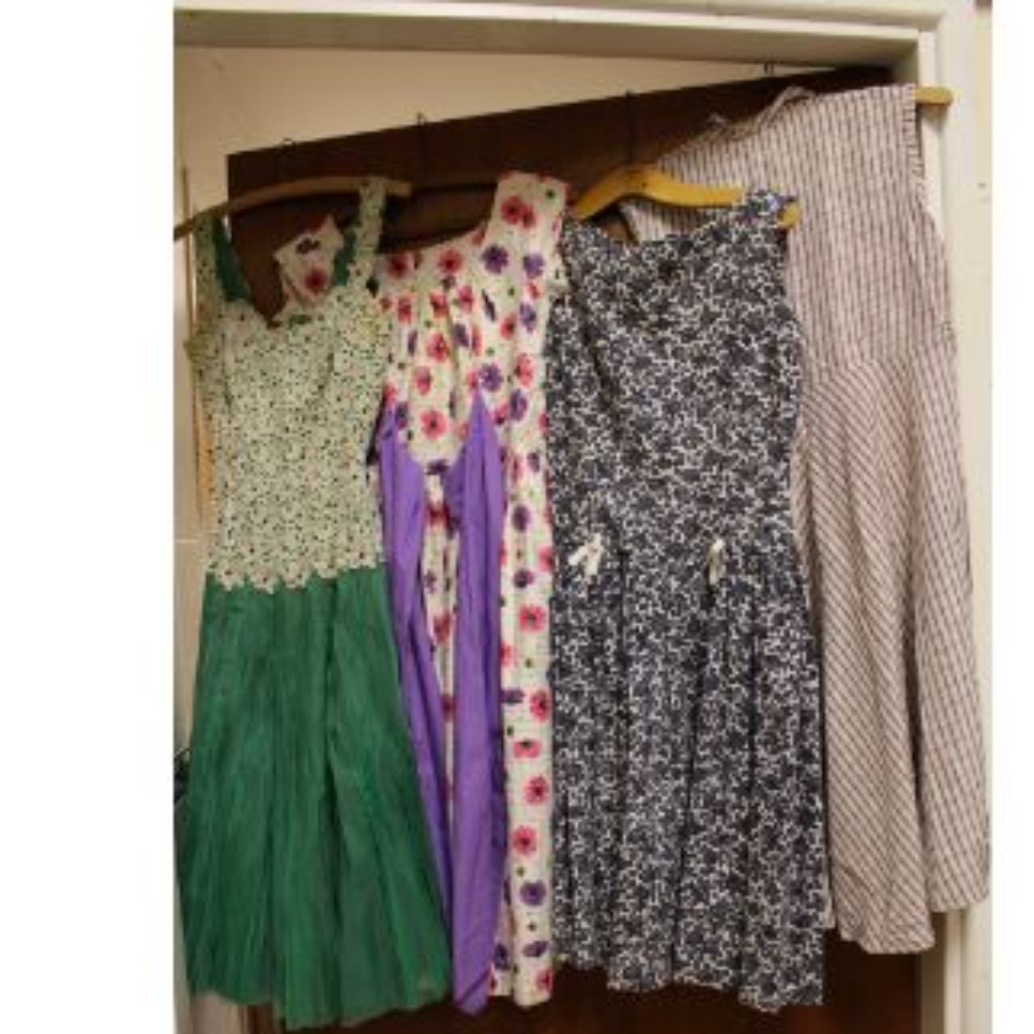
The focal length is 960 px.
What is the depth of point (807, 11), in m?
1.109
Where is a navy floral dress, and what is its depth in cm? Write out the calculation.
Location: (682, 618)
Endpoints: (669, 239), (701, 984)
Size in the image = √((701 - 669)² + (984 - 239)²) = 746 px
Actual size ≈ 87.9 cm
Depth = focal length × actual size / size in the image = 960 × 87.9 / 746 = 113.1 cm
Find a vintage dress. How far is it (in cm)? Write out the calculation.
Location: (878, 502)
Endpoints: (826, 97), (923, 945)
Size in the image = √((923 - 826)² + (945 - 97)²) = 854 px
Actual size ≈ 99.7 cm
Depth = focal length × actual size / size in the image = 960 × 99.7 / 854 = 112.1 cm
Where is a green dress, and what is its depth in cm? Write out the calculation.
Location: (300, 669)
Endpoints: (319, 1022), (364, 187)
Size in the image = √((364 - 319)² + (1022 - 187)²) = 836 px
Actual size ≈ 101.3 cm
Depth = focal length × actual size / size in the image = 960 × 101.3 / 836 = 116.3 cm
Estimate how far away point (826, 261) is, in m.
1.150
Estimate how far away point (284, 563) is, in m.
1.186
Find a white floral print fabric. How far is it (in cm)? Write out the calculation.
Location: (435, 399)
Endpoints: (499, 187), (531, 1003)
Size in the image = √((531 - 499)² + (1003 - 187)²) = 817 px
Actual size ≈ 102.3 cm
Depth = focal length × actual size / size in the image = 960 × 102.3 / 817 = 120.2 cm
